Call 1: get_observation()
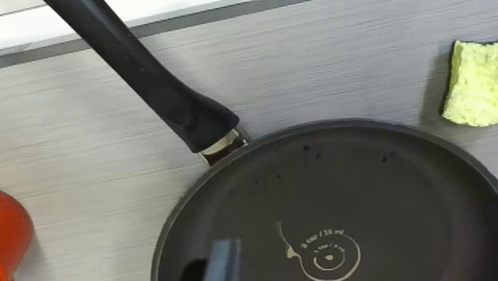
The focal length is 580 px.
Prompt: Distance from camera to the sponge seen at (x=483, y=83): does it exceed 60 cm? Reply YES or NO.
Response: NO

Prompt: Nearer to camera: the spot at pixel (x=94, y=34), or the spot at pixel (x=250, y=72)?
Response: spot at pixel (x=94, y=34)

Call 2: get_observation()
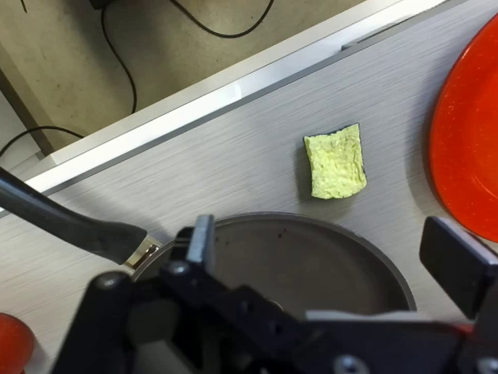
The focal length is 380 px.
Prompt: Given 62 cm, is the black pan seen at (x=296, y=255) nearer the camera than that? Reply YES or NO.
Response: YES

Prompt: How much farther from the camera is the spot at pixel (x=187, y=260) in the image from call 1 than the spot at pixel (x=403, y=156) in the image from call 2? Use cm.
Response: 13.6

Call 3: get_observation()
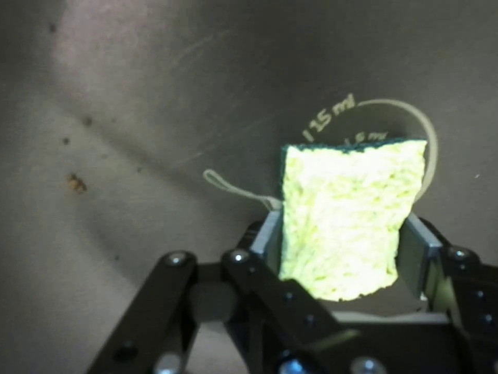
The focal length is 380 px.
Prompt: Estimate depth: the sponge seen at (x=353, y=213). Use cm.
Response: 14.0

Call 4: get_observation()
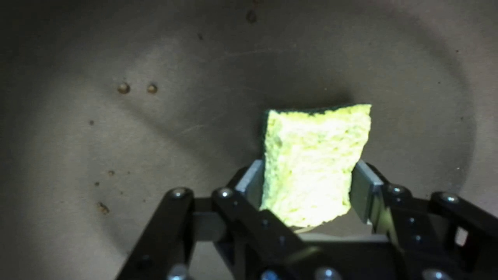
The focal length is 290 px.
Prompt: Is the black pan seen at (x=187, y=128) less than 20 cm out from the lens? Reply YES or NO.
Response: YES

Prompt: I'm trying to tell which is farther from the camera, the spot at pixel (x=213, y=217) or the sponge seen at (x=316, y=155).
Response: sponge seen at (x=316, y=155)

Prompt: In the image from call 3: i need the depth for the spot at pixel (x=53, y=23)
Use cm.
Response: 12.0

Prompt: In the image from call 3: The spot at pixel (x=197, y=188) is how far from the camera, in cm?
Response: 15.5

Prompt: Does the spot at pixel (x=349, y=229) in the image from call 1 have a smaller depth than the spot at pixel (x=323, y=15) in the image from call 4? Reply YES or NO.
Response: NO

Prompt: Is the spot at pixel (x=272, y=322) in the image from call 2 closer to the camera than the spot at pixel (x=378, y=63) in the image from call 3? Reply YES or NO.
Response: YES

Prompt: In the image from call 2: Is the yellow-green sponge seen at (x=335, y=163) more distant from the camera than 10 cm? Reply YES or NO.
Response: YES

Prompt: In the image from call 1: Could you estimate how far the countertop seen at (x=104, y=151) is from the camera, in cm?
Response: 48.8

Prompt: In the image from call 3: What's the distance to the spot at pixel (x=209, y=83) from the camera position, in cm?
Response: 13.2

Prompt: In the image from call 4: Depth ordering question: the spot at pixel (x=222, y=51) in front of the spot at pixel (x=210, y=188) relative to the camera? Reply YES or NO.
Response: YES

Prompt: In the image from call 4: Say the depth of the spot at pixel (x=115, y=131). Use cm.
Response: 14.6

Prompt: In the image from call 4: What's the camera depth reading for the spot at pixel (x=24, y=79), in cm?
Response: 12.9

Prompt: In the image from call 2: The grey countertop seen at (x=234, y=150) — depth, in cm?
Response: 37.0

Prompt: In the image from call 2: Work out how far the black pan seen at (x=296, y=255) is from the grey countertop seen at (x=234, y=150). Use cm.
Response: 13.4

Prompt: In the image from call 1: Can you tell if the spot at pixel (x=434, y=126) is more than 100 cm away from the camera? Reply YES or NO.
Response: NO

